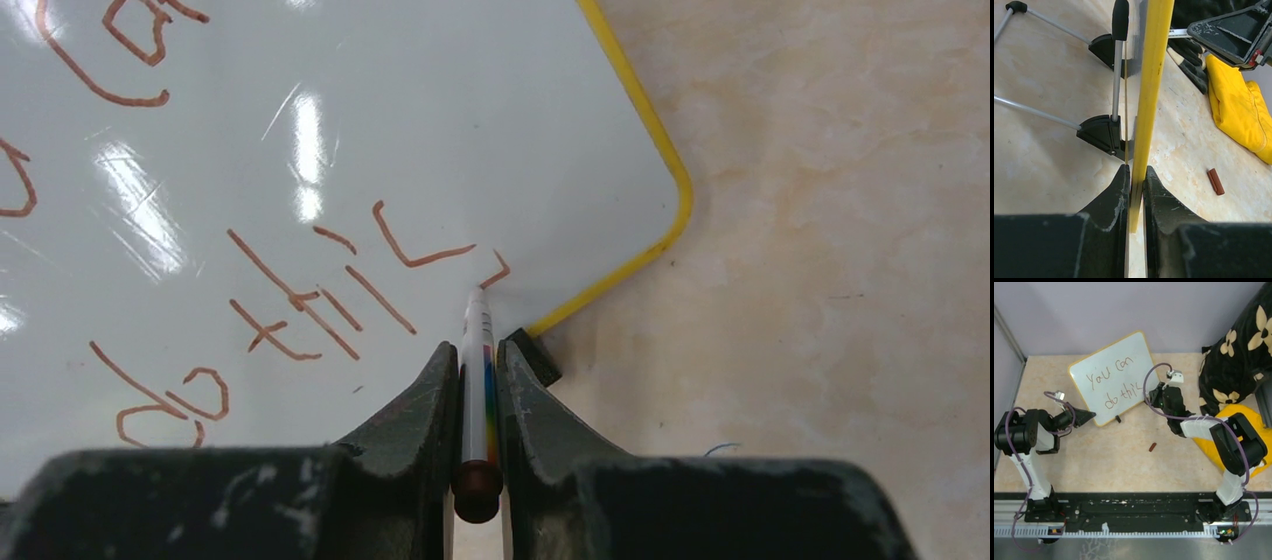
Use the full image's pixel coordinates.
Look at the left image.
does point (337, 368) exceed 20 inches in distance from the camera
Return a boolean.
false
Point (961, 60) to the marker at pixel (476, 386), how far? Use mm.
266 millimeters
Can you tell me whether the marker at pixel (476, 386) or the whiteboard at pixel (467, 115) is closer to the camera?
the marker
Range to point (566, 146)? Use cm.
20 centimeters
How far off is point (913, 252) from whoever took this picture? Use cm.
20 centimeters
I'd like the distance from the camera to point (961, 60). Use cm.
22 centimeters
